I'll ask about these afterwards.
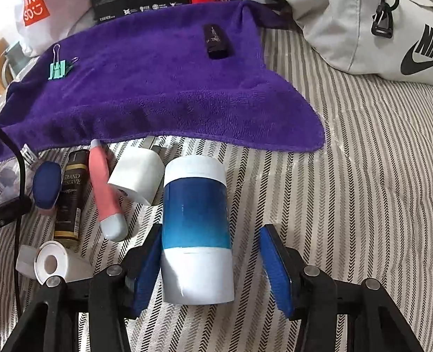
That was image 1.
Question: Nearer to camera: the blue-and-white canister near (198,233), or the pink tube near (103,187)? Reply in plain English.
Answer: From the camera's viewpoint, the closer of the blue-and-white canister near (198,233) and the pink tube near (103,187) is the blue-and-white canister.

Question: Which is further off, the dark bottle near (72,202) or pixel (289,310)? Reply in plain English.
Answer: In terms of distance to the camera, between the dark bottle near (72,202) and pixel (289,310) the larger belongs to the dark bottle near (72,202).

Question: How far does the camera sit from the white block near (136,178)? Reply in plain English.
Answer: The scene depth at the white block near (136,178) is 119 millimetres.

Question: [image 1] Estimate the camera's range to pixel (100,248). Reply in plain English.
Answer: The depth of pixel (100,248) is 125 millimetres.

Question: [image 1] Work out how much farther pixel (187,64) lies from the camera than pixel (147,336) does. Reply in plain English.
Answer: From the camera, pixel (187,64) is more distant than pixel (147,336) by 105 millimetres.

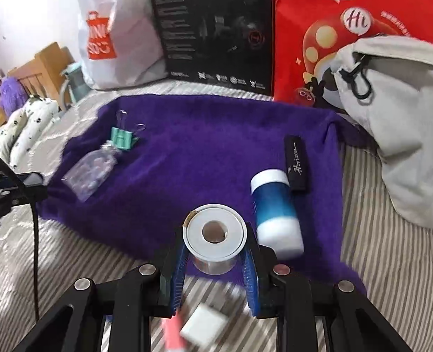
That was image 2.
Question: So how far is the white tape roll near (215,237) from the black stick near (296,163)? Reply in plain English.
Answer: The straight-line distance between the white tape roll near (215,237) and the black stick near (296,163) is 151 millimetres.

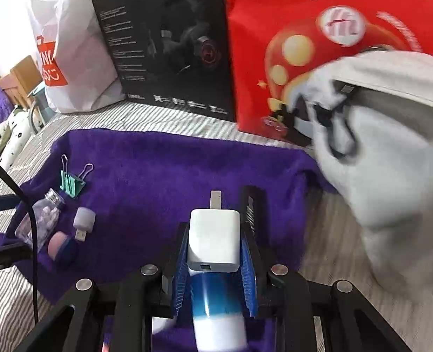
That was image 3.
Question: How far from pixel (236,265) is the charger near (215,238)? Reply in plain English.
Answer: The estimated distance from pixel (236,265) to the charger near (215,238) is 17 millimetres.

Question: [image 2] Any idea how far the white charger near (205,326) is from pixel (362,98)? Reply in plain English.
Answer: distance from the white charger near (205,326) to pixel (362,98) is roughly 227 millimetres

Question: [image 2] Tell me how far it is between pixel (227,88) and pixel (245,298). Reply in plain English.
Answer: The 3D distance between pixel (227,88) and pixel (245,298) comes to 323 millimetres.

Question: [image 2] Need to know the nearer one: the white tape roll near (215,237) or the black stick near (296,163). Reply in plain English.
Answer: Of the white tape roll near (215,237) and the black stick near (296,163), nearest the camera position is the white tape roll.

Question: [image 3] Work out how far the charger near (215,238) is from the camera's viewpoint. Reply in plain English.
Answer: In camera coordinates, the charger near (215,238) has a depth of 101 millimetres.

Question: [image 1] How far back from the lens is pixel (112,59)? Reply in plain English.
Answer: The scene depth at pixel (112,59) is 228 millimetres.

